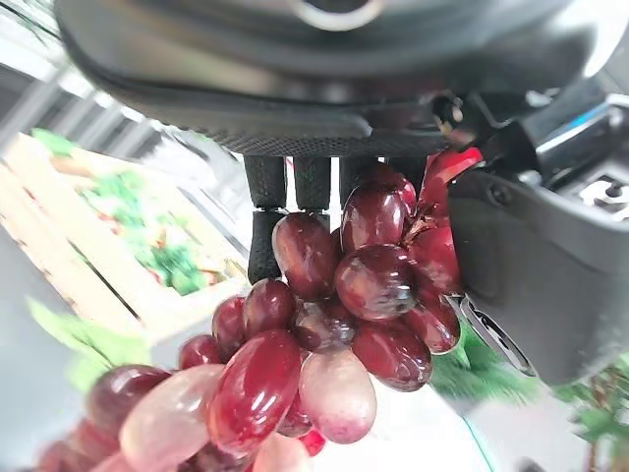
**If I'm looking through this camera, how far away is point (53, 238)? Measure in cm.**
Close to 47.8 cm.

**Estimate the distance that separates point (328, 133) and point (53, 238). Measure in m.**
I get 0.612 m.

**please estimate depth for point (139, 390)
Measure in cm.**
It's 8.1 cm away.

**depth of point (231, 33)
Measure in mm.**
Somewhere near 42 mm.

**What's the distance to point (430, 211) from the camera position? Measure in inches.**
The depth is 3.5 in.

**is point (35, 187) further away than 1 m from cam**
nope

